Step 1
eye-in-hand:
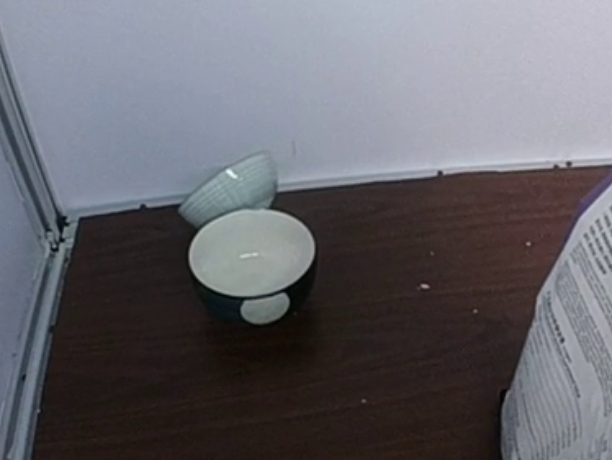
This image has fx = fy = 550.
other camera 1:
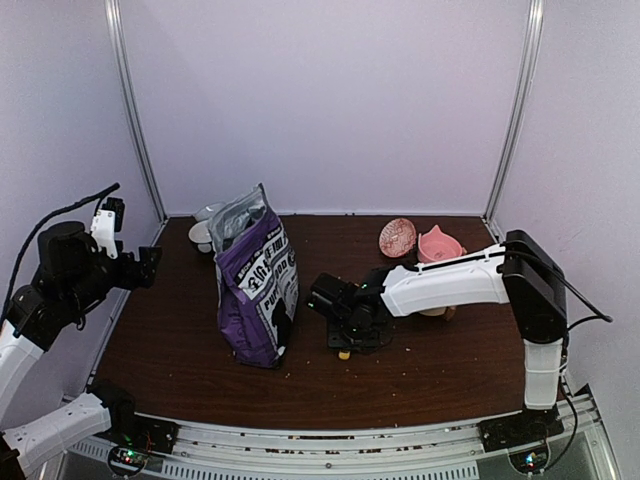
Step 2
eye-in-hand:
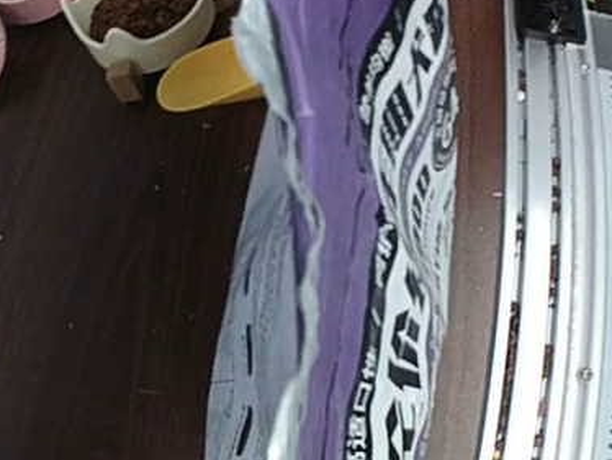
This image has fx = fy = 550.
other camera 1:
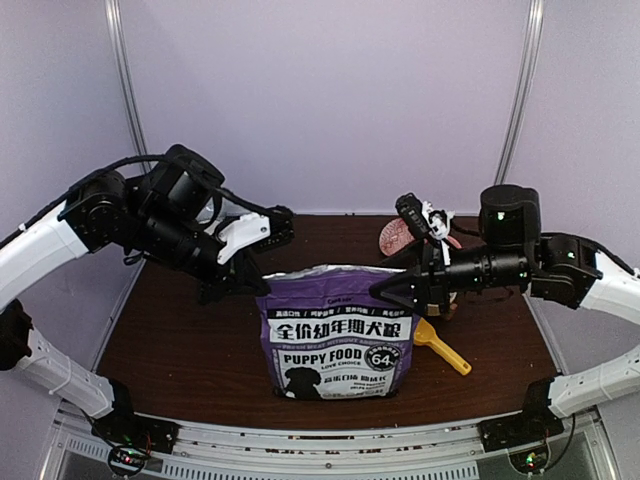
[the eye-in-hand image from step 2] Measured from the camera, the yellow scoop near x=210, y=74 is 412 mm away.
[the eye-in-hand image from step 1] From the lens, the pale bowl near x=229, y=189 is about 511 mm away.
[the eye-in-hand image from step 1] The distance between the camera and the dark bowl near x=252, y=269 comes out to 465 mm.
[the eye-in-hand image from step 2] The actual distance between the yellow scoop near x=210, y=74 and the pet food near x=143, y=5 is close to 110 mm.
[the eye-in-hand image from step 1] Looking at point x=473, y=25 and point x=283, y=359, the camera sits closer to point x=283, y=359.
